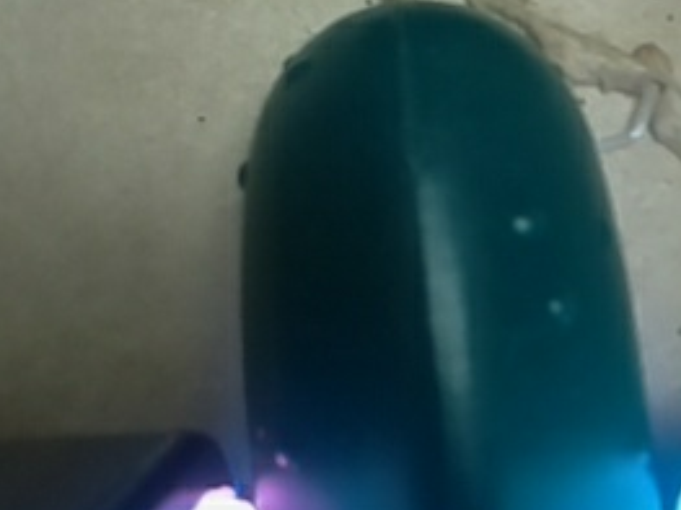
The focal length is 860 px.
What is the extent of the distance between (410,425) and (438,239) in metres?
0.01

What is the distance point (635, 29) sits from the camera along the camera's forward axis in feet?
0.21

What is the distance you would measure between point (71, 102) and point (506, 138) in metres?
0.03

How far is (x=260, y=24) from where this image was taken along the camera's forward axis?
0.06 metres

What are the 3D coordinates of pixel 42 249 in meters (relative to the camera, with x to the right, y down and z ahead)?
(-0.021, 0.000, 0.062)

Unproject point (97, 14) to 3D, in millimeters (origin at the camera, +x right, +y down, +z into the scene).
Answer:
(-17, -17, 61)

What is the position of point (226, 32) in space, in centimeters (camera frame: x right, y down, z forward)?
(-0.8, -1.6, 6.2)

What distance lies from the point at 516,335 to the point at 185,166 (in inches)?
1.07

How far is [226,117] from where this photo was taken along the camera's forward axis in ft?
0.20

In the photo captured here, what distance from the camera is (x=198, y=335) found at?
63mm

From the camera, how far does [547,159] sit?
0.162 feet

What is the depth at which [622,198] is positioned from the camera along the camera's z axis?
0.07m

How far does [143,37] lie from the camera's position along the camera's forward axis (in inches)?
2.43

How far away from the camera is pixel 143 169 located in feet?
0.20

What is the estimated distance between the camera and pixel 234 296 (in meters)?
0.06
